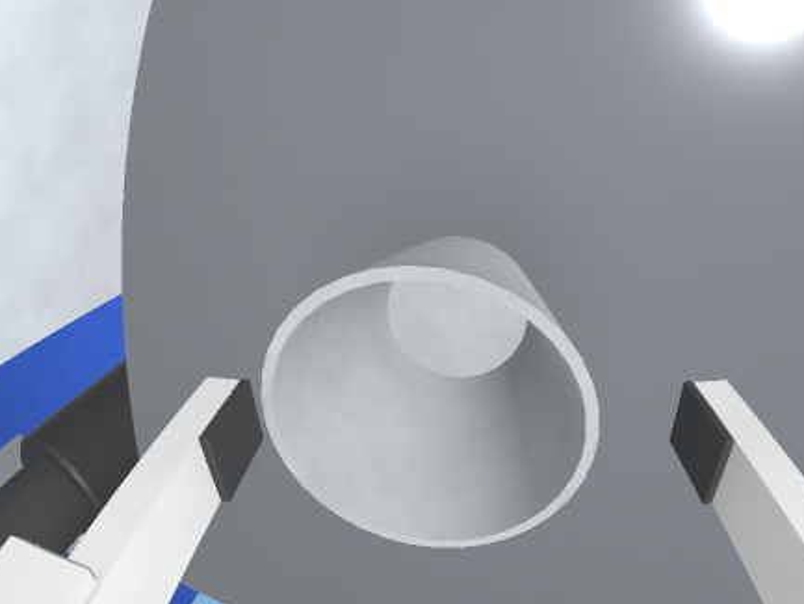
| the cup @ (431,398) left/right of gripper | left |
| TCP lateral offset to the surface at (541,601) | right by 4.0 cm |
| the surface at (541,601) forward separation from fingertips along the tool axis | 6.9 cm |
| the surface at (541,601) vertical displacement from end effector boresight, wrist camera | down by 18.8 cm |
